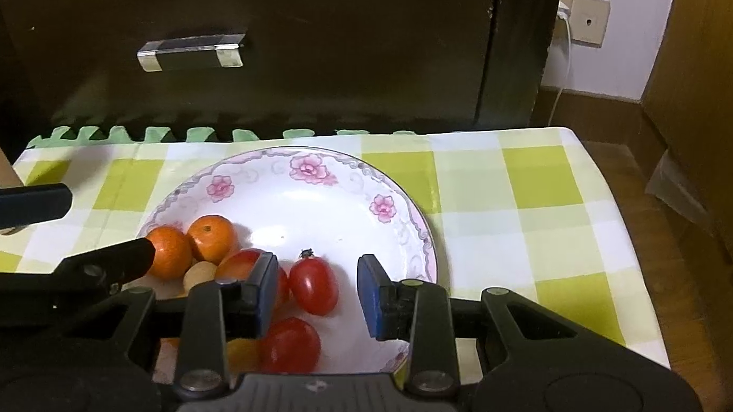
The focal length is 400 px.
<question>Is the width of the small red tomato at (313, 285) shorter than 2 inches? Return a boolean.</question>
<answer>true</answer>
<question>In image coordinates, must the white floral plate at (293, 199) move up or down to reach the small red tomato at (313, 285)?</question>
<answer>down</answer>
